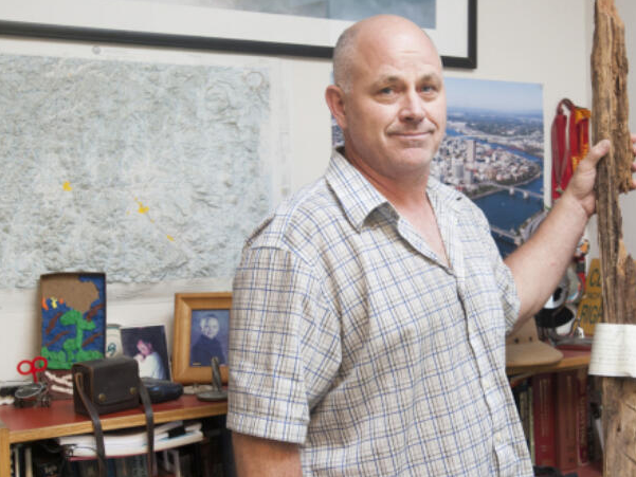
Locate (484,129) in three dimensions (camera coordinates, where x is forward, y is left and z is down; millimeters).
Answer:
(2192, -438, -286)

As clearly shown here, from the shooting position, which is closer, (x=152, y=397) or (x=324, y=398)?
(x=324, y=398)

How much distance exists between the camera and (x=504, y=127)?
7.28 feet

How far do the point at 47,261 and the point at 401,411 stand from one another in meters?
0.85

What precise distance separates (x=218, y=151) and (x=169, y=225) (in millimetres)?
196

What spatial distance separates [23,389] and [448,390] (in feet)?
2.66

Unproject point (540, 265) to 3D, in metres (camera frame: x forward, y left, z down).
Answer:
(1.60, -0.43, 0.05)

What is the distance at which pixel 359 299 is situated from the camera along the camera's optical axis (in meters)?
1.28

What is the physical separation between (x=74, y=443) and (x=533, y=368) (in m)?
0.94

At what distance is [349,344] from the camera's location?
4.21ft

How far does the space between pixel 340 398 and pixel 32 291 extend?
0.77 meters

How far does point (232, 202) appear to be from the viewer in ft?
6.25

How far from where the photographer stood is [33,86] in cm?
175

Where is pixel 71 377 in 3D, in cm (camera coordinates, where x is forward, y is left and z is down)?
(169, 48, 27)

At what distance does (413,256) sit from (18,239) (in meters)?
0.84

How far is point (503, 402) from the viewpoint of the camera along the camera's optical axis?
1406 mm

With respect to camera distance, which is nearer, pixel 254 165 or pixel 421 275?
pixel 421 275

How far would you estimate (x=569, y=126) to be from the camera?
7.36 ft

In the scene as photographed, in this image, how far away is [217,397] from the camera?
1614 mm

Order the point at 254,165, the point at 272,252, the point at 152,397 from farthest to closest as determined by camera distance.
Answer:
1. the point at 254,165
2. the point at 152,397
3. the point at 272,252

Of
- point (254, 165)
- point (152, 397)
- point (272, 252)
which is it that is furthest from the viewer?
point (254, 165)

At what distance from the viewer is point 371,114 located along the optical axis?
4.50ft

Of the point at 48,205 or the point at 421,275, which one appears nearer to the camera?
the point at 421,275
